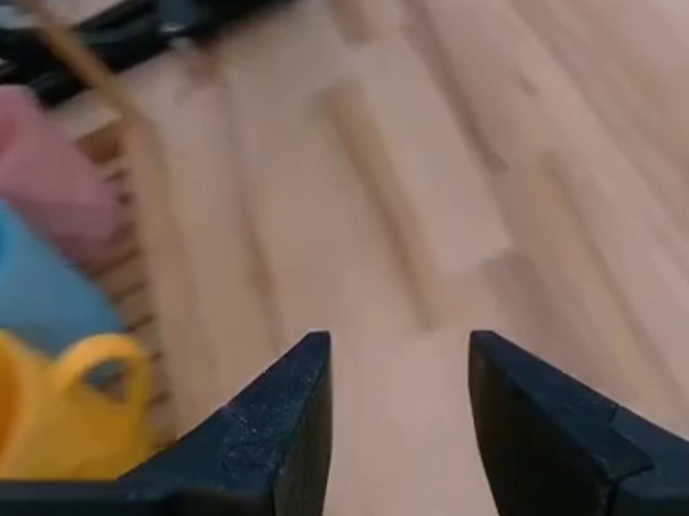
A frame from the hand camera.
Give the depth of the spot at (455, 162) relative to the camera. Report lengths in mm.
Answer: about 349mm
camera to the spot at (355, 251) distance pls
Report lengths in mm.
Answer: about 342mm
So how far away from us is the spot at (4, 125) in this picture? Report lengths in mm.
Answer: about 365mm
When you look at this photo, can you tell me which of the two, the spot at (662, 364) or the spot at (197, 329), is positioned farther away from the camera that took it?
Answer: the spot at (197, 329)
I'd like to know which is nearer the camera: the spot at (598, 19) or the spot at (580, 335).
Answer: the spot at (580, 335)
Give me the direct distance from the spot at (355, 251) to the spot at (598, 19). Report lengths in mm.
Answer: about 208mm
how far away is the spot at (580, 335) from the spot at (4, 125)
Report lengths in mm.
Answer: about 345mm
